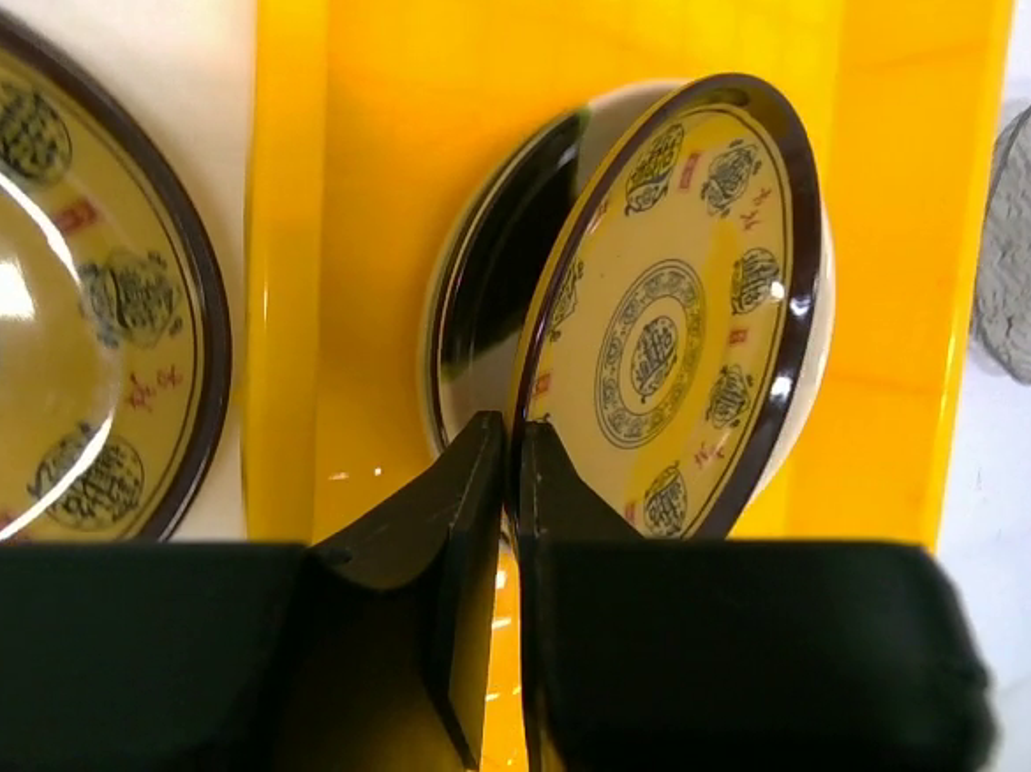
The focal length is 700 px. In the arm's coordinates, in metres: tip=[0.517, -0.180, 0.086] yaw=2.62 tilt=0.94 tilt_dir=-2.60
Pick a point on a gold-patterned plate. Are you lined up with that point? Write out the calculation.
Gold-patterned plate: at (103, 323)
Where the gripper would land if it went straight down: (423, 402)
Gap right in the image ≈ -0.073 m
Gap up in the image ≈ 0.023 m
Image right, in the arm's axes = (cos(yaw), sin(yaw)) = (cos(2.62), sin(2.62)) = (-0.867, 0.498)
Image up, in the arm's axes = (-sin(yaw), cos(yaw)) = (-0.498, -0.867)
Move = gap right × image right + gap up × image up = -0.073 × (-0.867, 0.498) + 0.023 × (-0.498, -0.867) = (0.052, -0.056) m
Goal = tip + move = (0.517, -0.180) + (0.052, -0.056) = (0.569, -0.236) m
Length of the move = √(0.052² + (-0.056)²) = 0.076 m
Lined up (within 0.02 m)? 0.076 ≥ 0.02, so no
